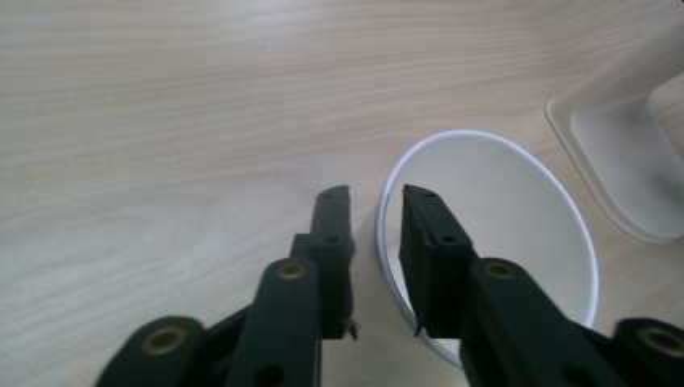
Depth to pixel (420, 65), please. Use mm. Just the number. 245
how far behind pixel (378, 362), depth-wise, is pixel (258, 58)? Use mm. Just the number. 33
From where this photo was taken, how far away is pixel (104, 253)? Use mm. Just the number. 156
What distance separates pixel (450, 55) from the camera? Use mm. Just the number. 256
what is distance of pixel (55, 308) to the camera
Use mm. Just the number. 146
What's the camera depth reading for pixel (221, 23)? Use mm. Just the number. 210
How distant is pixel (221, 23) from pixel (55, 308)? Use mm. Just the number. 171
